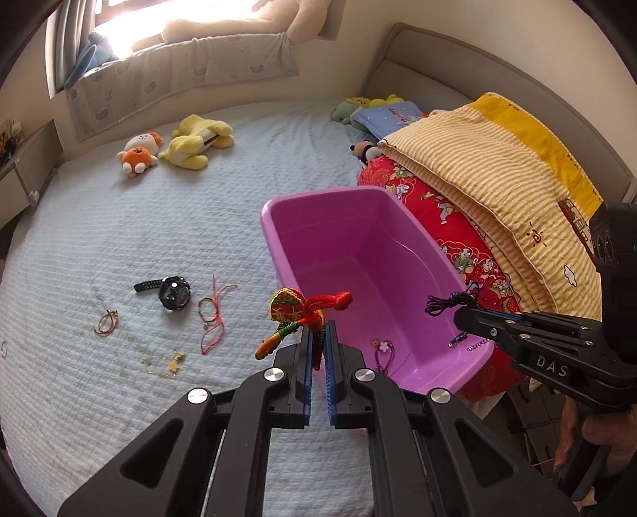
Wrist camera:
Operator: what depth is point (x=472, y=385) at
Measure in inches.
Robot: 13.5 inches
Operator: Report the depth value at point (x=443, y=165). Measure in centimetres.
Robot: 38.3 centimetres
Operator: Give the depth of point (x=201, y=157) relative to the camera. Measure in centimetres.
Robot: 64.6 centimetres
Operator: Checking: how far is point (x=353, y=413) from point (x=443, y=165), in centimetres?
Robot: 44.9 centimetres
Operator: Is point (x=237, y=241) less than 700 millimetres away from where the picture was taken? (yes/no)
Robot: yes
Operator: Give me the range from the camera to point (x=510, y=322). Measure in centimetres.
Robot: 12.2 centimetres
